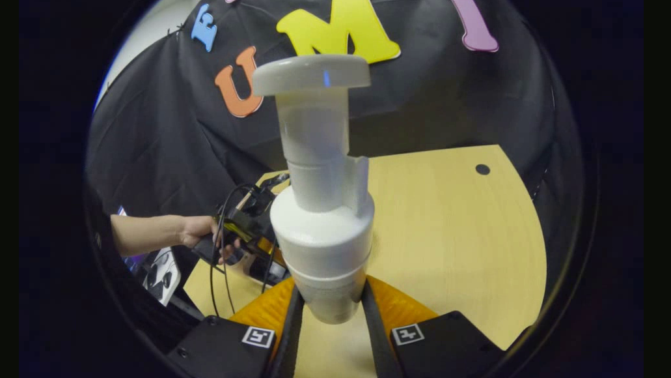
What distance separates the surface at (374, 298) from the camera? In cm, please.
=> 11.0 cm
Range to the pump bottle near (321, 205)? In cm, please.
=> 7.6 cm
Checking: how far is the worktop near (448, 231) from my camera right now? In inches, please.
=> 17.5 in
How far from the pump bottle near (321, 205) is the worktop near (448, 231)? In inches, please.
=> 18.5 in
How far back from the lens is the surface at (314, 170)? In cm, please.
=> 6.9 cm
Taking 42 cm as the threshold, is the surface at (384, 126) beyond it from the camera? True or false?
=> true
